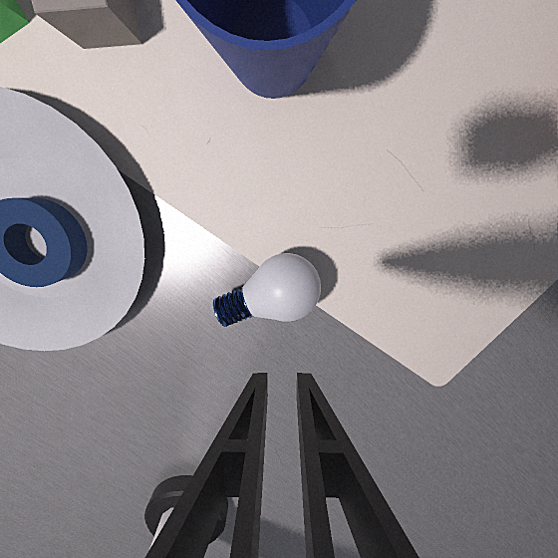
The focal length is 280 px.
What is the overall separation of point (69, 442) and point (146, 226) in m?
0.258

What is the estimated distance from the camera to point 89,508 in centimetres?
33.0

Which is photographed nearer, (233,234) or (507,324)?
(233,234)

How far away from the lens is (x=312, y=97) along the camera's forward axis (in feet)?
0.666

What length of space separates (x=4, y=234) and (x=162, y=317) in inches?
5.14

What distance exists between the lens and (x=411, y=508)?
0.327 meters

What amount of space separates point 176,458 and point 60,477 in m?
0.138

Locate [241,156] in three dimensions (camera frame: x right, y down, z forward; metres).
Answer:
(-0.029, -0.094, 0.215)

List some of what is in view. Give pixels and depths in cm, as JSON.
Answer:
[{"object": "plate", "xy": [101, 211], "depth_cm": 22.1}, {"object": "bulb", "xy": [273, 292], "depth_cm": 19.4}]

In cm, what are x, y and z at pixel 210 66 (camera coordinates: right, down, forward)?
(-4.8, -15.1, 19.8)

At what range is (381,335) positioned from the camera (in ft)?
0.853

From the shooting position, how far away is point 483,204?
0.225 m

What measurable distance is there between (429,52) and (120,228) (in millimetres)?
260

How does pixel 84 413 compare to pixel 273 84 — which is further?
pixel 84 413

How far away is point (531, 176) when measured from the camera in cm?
21.8

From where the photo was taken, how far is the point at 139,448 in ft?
0.992

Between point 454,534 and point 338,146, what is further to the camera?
point 454,534

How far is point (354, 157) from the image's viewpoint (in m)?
0.215
